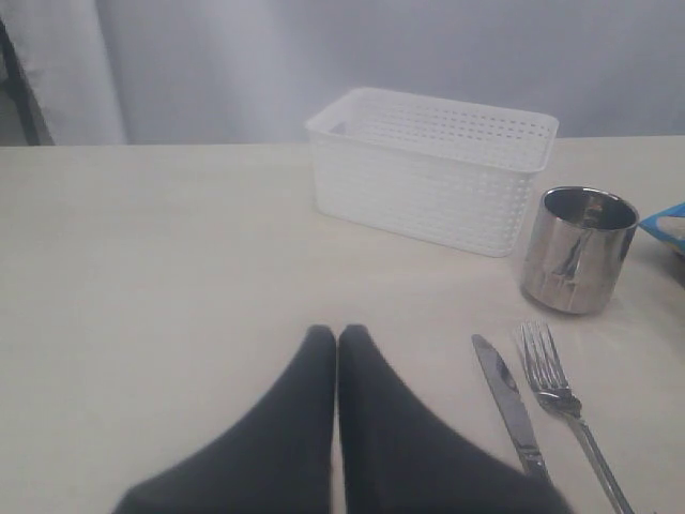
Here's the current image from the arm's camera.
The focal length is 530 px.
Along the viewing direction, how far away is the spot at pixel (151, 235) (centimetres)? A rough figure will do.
50 centimetres.
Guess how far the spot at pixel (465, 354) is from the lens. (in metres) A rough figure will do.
0.38 metres.
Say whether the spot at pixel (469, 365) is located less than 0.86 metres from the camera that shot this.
Yes.
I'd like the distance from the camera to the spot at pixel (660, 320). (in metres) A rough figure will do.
0.41 metres.
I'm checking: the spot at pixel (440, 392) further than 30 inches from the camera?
No.
